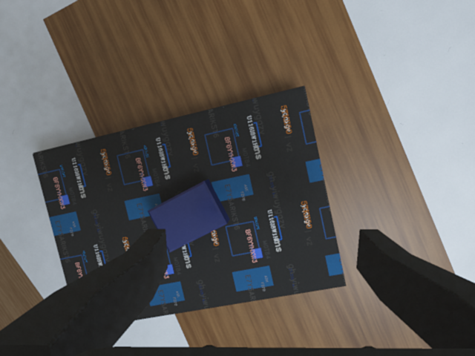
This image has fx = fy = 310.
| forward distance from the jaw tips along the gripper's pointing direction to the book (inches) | 2.9 |
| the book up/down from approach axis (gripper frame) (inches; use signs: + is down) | -0.8 |
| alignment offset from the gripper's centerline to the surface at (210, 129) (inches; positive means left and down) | (1.3, -2.1) |
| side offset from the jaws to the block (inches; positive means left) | 1.8 |
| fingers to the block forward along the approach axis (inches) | 2.3 |
